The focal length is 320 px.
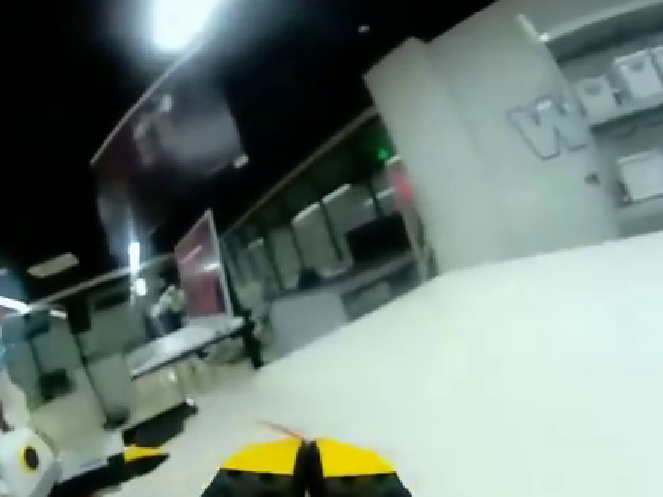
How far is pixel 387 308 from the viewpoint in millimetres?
946

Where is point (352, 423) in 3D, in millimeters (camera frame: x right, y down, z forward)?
(30, 208, 342)

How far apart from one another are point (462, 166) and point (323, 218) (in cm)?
205.5

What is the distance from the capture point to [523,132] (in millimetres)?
2206

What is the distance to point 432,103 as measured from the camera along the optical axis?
8.333 feet

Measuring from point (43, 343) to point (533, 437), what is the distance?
4370 millimetres

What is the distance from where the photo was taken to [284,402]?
1.527 feet

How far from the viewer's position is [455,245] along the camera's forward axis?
2692mm

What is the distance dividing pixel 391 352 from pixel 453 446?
311mm

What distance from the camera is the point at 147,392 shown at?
2966 millimetres

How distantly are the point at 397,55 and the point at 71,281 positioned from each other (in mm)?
4509

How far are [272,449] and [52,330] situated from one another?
4254 mm

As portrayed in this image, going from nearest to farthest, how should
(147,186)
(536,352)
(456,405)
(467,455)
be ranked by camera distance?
(467,455) → (456,405) → (536,352) → (147,186)

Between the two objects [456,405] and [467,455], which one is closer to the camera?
[467,455]

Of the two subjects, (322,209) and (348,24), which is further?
(322,209)

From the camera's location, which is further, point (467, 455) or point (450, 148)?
point (450, 148)

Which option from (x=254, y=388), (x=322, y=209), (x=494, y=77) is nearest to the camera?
(x=254, y=388)

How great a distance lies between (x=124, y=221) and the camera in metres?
0.764

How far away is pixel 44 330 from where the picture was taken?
8.490 ft

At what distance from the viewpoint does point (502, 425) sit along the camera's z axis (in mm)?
238

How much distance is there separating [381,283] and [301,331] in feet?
2.637

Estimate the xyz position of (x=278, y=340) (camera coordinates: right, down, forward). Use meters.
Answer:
(-0.505, 0.888, 2.971)

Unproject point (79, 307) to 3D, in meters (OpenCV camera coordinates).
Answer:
(-2.983, 0.606, 2.893)
